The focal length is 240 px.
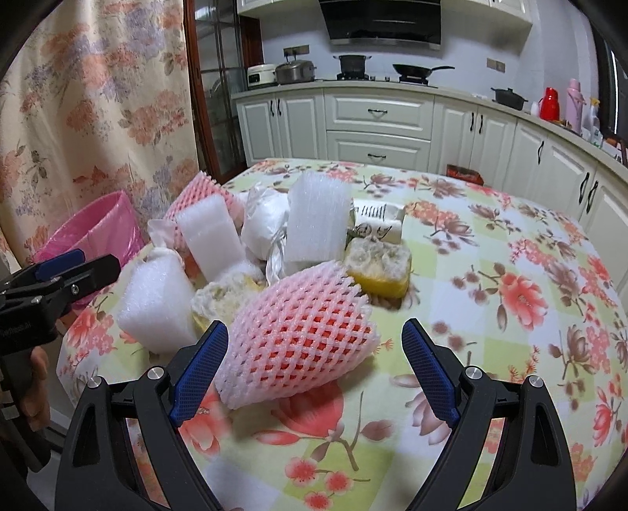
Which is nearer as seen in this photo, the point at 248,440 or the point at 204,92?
the point at 248,440

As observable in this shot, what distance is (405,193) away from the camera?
373mm

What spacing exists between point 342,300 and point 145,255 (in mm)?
321

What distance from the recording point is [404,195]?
0.369 m

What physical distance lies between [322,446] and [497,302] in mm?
214

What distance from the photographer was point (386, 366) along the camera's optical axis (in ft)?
0.554

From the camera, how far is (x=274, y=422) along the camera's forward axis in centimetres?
14.3

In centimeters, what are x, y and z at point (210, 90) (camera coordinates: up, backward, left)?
(145.4, -156.9, 90.3)

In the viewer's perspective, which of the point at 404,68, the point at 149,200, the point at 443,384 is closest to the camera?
the point at 443,384

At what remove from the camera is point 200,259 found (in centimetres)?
22.5

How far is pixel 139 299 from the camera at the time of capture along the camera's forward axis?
157 mm

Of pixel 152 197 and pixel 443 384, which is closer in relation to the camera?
pixel 443 384

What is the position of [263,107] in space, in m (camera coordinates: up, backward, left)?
(1.187, -1.586, 0.403)

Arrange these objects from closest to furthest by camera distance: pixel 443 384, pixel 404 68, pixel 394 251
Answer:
1. pixel 443 384
2. pixel 394 251
3. pixel 404 68

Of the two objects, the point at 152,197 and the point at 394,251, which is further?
the point at 152,197

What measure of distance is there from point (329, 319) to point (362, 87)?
5.395ft

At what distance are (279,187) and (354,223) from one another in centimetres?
22.8

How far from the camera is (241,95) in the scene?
1.561 m

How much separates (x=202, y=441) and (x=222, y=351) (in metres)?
0.101

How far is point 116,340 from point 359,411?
0.262 metres

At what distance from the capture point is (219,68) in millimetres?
1508

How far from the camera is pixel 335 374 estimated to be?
0.484 ft

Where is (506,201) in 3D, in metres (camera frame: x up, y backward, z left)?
(0.114, -0.355, -0.374)
